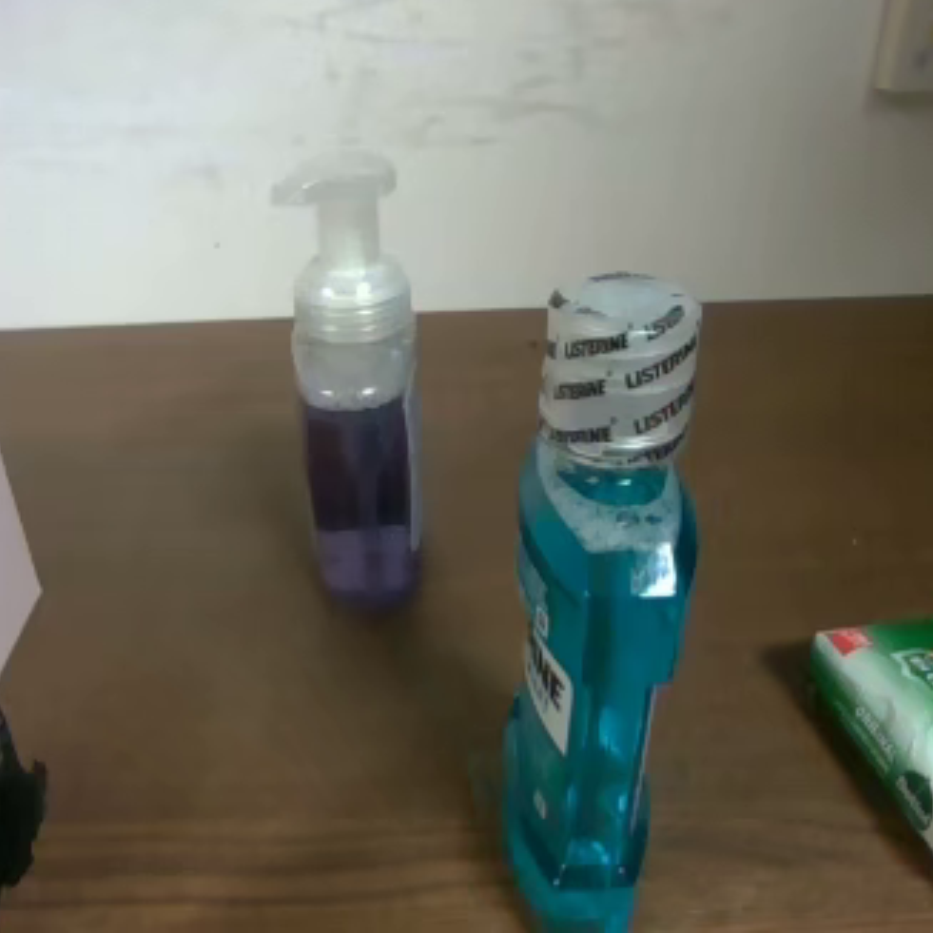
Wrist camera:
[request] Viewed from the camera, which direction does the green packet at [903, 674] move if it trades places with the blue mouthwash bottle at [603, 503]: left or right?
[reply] Left.
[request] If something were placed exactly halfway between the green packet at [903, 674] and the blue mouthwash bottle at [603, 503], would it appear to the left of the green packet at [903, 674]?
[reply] Yes.
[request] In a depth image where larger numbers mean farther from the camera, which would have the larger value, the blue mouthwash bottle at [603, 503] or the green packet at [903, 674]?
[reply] The green packet.
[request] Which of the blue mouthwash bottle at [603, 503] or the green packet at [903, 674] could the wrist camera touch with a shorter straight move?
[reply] The blue mouthwash bottle.
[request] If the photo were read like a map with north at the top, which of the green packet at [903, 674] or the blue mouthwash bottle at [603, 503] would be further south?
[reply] The green packet.
